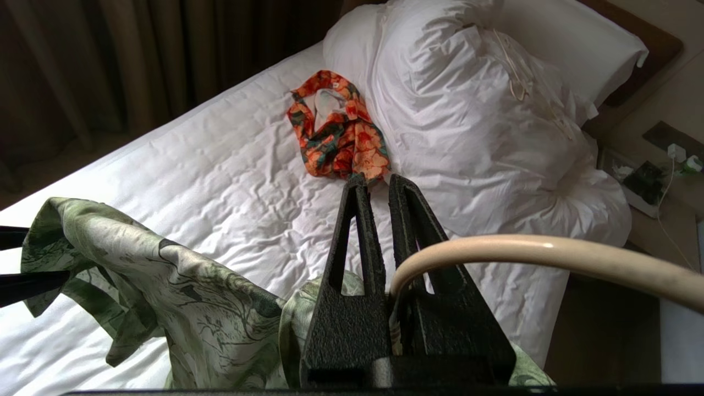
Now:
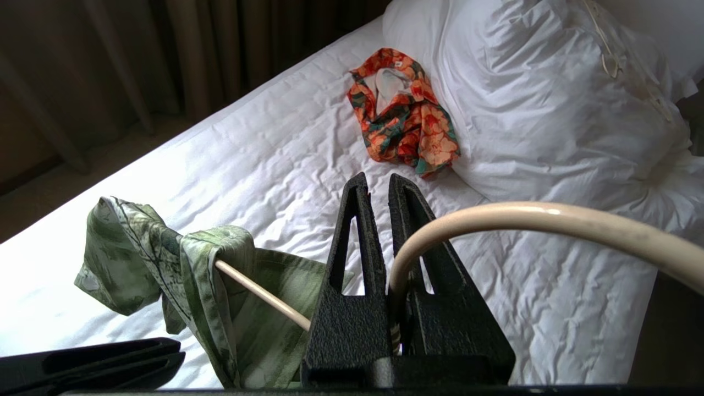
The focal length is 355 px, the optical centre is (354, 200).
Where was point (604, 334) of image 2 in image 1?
[520, 330]
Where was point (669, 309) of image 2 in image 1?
[593, 309]
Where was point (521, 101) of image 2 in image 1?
[442, 120]
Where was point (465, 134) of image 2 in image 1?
[395, 150]
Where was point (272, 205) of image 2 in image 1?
[209, 219]
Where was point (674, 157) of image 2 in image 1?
[578, 170]
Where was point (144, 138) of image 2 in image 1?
[83, 156]
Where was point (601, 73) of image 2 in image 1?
[510, 97]
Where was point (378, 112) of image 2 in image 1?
[316, 130]
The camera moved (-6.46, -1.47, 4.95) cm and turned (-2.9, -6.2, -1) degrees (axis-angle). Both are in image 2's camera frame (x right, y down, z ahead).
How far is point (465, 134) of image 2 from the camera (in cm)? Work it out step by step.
In image 1: (395, 150)
Lens distortion: small
Corrected for the turn = (395, 150) rotated by (2.9, 6.2, 1) degrees = (436, 131)
Disparity in x = 436 - 465 = -29 px
Pixels from centre = 436 - 354 = 82 px
Depth = (focal length * move right - pixels from centre * move ahead) / disparity = (355 * (-6.46) - 82 * 4.95) / (-29) = (-2293.3 - 405.9) / (-29) = -2699.2 / (-29) = 93.1 cm
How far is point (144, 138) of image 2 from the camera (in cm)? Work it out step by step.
In image 1: (83, 156)
Lens distortion: small
Corrected for the turn = (83, 156) rotated by (2.9, 6.2, 1) degrees = (139, 137)
Disparity in x = 139 - 144 = -5 px, too small to triangulate
Depth: about 175.4 cm
